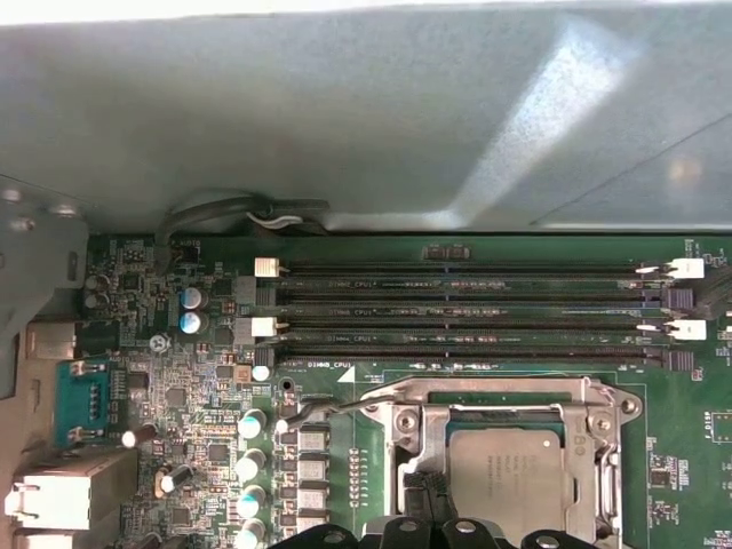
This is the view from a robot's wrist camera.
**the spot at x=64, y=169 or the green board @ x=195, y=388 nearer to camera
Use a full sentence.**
The nearer to the camera, of the spot at x=64, y=169 and the green board @ x=195, y=388, is the spot at x=64, y=169.

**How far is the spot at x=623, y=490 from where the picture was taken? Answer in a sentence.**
The distance between the camera and the spot at x=623, y=490 comes out to 16.3 cm.

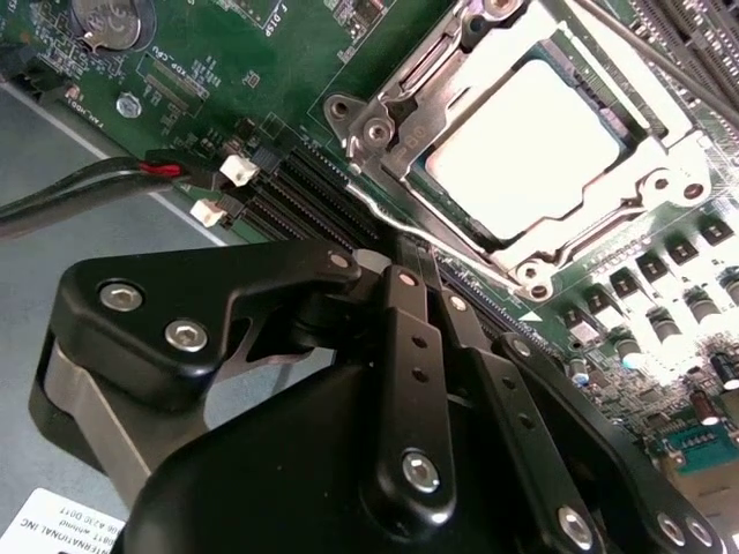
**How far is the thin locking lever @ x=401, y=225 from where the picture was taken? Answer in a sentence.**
The distance between the camera and the thin locking lever @ x=401, y=225 comes out to 15.4 cm.

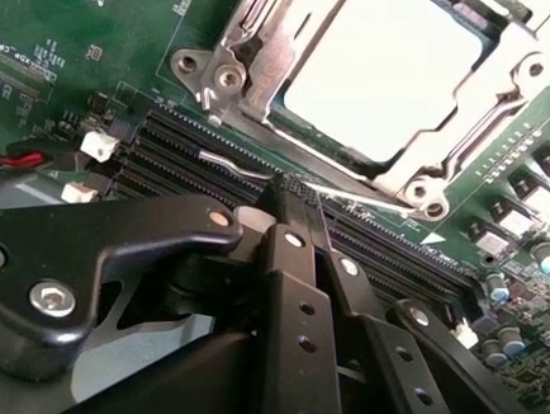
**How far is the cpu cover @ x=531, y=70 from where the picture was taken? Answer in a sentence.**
The distance between the camera and the cpu cover @ x=531, y=70 comes out to 14.2 cm.

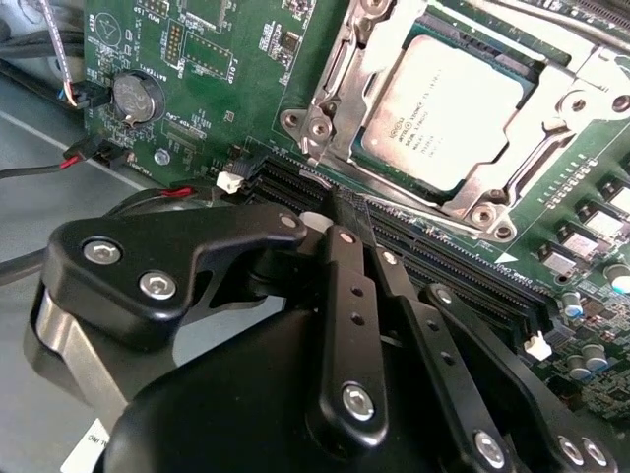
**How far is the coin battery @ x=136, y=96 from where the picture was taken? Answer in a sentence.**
The distance between the camera and the coin battery @ x=136, y=96 comes out to 16.3 cm.

